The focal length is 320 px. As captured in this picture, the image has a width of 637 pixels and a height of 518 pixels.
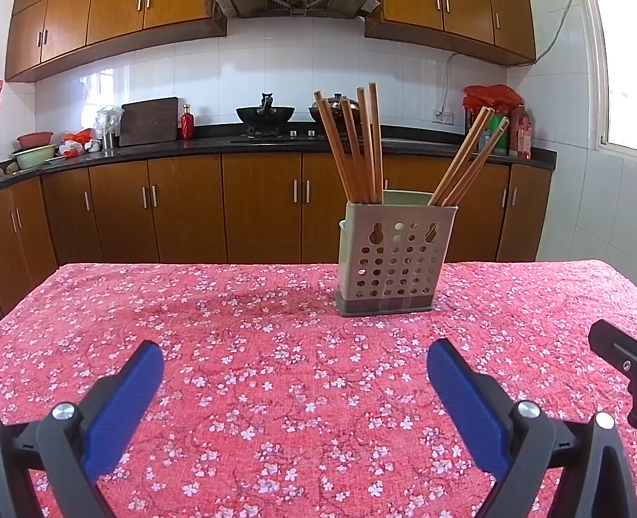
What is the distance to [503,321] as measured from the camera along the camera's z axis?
0.38 metres

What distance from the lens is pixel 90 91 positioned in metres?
1.64

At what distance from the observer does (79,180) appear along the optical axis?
1358mm

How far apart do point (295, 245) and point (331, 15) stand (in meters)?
1.50

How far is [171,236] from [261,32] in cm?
140.9

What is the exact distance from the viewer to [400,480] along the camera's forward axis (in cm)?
18.9

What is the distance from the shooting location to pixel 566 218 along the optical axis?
1.50 meters

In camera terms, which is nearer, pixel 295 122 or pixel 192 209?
pixel 192 209

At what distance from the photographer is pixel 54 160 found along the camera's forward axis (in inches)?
58.83

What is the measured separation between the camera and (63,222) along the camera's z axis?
1.44 meters

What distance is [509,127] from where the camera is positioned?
175.1 centimetres

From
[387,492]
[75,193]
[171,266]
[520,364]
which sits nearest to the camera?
[387,492]

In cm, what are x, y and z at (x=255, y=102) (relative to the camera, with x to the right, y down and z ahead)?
(-38.8, -99.9, 184.6)

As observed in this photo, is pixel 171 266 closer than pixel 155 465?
No

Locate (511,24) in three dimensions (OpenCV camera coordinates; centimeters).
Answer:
(130.9, -151.9, 137.8)

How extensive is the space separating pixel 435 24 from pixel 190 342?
198.2 cm

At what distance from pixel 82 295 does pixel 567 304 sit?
0.78 meters

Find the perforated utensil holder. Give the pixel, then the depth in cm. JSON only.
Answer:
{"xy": [395, 261], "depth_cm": 37.4}
